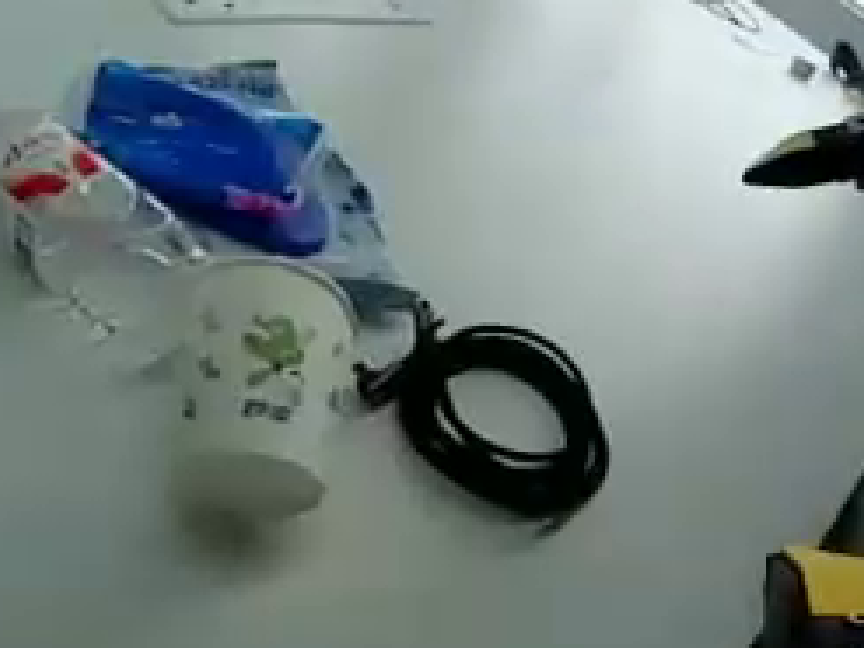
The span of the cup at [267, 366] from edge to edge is 59mm.
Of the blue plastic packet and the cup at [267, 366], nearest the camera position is the cup.
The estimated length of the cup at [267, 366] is 96mm.
